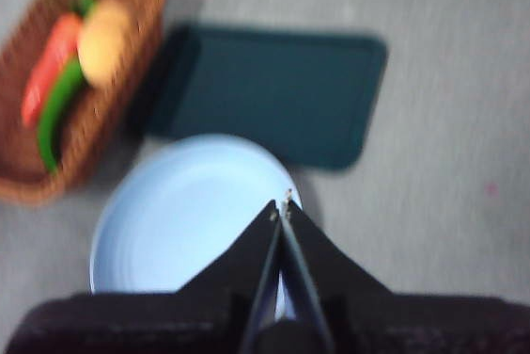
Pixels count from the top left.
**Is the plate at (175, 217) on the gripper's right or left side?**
left

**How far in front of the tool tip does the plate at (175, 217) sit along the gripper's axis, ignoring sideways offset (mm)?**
about 242 mm

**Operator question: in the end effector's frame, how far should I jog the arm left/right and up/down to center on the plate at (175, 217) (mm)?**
left: 103 mm; down: 158 mm

